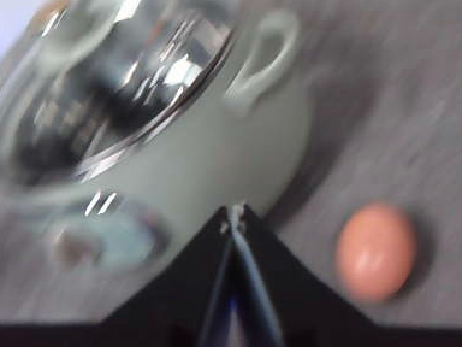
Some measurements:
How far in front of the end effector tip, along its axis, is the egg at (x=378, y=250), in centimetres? 14.9 cm.
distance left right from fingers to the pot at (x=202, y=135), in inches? 0.8 in left.
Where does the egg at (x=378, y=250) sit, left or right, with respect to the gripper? Right.
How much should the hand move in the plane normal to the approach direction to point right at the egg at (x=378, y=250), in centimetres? 8.4 cm right and 11.4 cm down.
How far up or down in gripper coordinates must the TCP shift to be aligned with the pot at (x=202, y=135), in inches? 2.4 in down.
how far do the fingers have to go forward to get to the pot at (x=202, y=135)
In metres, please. 0.193 m.
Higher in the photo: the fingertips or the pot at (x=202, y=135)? The pot at (x=202, y=135).
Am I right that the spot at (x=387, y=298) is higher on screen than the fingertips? No.
